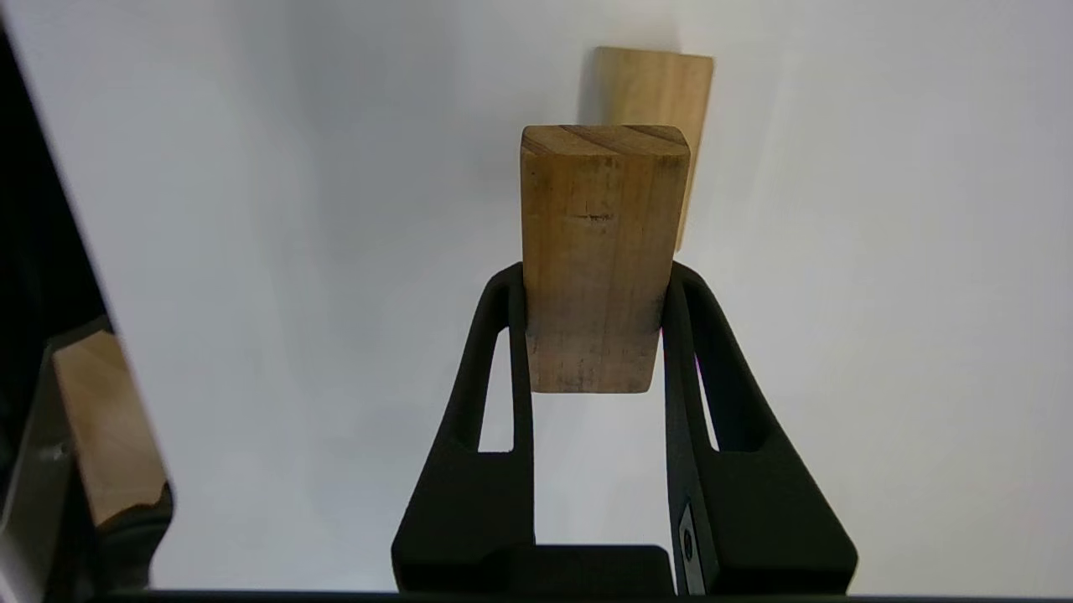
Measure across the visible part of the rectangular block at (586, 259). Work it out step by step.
Real span ≈ 3.3 cm
Edge pixels: (522, 259), (672, 259)
Apparent span = 672 - 522 = 150 px
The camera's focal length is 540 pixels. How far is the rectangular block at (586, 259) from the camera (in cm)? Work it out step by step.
Distance from the camera = focal length × real span / apparent span = 540 × 3.3 / 150 = 11.9 cm
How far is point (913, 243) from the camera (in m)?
0.26
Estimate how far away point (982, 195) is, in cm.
25.9
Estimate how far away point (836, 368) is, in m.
0.29
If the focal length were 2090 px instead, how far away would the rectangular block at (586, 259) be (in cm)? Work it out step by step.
Distance from the camera = focal length × real span / apparent span = 2090 × 3.3 / 150 = 46.0 cm
